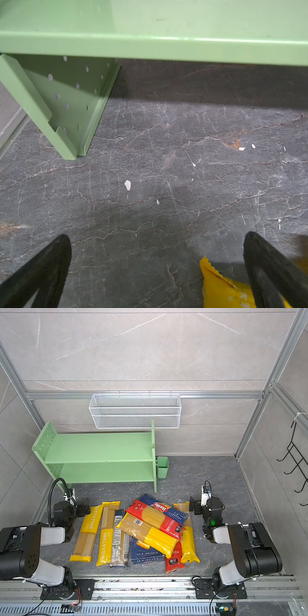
In the tool frame, the yellow bag at <218, 284> is offset from the fingertips by 4.0 centimetres right, 3.9 centimetres down and 0.2 centimetres forward.
